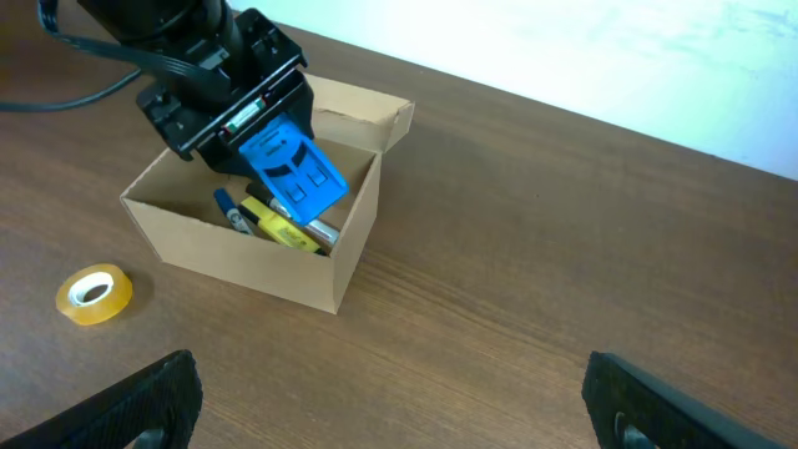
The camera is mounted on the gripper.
forward TCP travel left to the yellow tape roll (inches)	9
the yellow highlighter horizontal offset from tool tip (inches; use signs: + is left)	5
